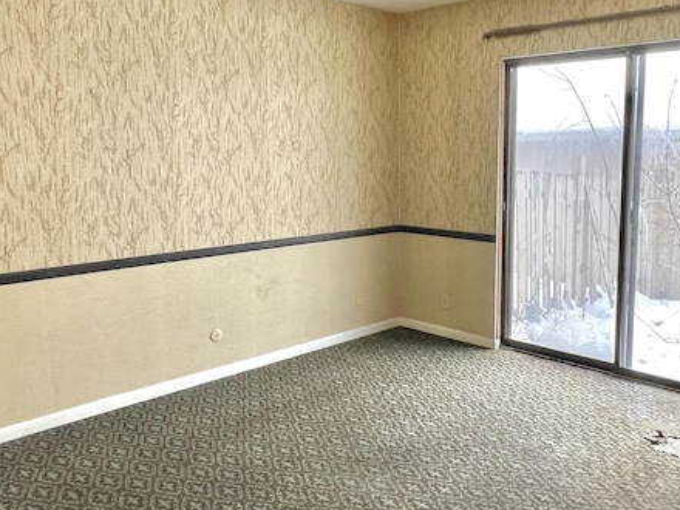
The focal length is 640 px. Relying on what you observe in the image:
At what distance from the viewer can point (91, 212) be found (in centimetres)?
356

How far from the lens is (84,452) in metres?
3.20

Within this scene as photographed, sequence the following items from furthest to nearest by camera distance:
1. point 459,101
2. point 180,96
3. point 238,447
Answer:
point 459,101
point 180,96
point 238,447

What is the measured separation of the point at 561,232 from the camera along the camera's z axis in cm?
425

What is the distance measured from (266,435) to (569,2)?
3.18 meters

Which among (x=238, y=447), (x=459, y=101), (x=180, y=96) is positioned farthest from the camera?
(x=459, y=101)

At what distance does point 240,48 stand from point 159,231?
126 centimetres

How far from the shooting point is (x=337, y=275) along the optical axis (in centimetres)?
480

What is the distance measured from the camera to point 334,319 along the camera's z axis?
4.83 meters

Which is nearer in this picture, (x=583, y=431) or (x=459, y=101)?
(x=583, y=431)

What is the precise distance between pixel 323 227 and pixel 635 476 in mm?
2660

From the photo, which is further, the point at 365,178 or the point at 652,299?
the point at 365,178

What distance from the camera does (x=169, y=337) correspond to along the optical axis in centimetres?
393

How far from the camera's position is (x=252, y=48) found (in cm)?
413

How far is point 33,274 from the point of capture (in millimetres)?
3387

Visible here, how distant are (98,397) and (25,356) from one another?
0.46 m

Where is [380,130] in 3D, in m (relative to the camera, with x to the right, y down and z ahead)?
(0.32, -0.98, 4.96)

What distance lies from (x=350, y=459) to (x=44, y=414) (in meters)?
1.64

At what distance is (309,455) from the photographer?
3089 mm

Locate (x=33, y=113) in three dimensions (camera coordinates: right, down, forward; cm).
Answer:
(-153, -71, 332)

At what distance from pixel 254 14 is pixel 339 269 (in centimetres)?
187

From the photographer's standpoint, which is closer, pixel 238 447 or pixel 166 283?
pixel 238 447

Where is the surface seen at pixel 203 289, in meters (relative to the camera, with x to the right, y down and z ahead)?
(-0.84, 0.21, 4.06)
